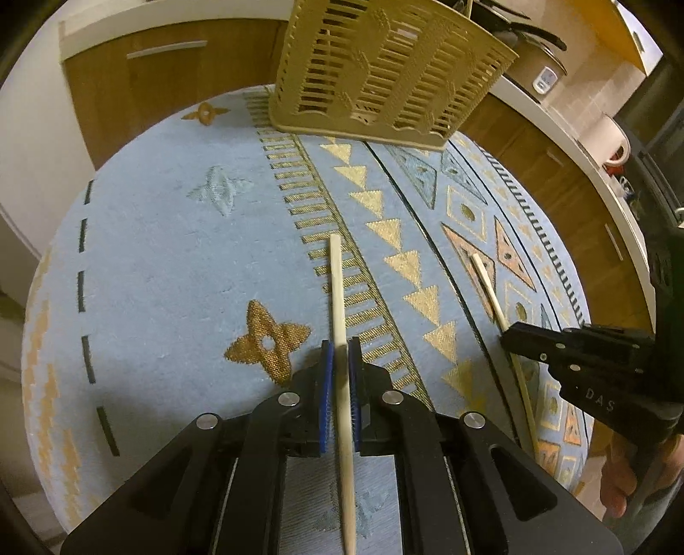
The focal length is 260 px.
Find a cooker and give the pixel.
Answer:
(543,64)

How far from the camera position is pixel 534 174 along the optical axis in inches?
24.23

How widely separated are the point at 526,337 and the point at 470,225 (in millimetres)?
107

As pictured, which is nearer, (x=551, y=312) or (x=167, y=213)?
(x=167, y=213)

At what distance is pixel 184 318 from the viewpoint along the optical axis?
10.8 cm

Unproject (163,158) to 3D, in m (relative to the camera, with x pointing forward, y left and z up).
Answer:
(0.138, 0.127, 0.088)

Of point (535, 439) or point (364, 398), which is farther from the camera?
point (535, 439)

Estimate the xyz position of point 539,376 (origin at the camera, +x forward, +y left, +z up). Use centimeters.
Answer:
(16.6, -16.7, -7.9)

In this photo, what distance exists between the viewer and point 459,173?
0.777ft

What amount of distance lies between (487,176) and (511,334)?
0.667 feet

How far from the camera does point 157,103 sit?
283 millimetres

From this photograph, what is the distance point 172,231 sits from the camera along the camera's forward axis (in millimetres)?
122

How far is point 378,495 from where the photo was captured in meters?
0.100

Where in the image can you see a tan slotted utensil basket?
(385, 68)

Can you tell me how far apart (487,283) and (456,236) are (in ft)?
0.146

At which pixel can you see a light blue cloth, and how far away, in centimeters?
[171, 256], 11.7 centimeters

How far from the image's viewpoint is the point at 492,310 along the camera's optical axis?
0.174m

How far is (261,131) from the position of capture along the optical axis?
6.85 inches

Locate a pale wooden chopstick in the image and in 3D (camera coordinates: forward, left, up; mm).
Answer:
(338,290), at (138, 2, -4)

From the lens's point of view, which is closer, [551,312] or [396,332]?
[396,332]

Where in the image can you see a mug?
[611,141]
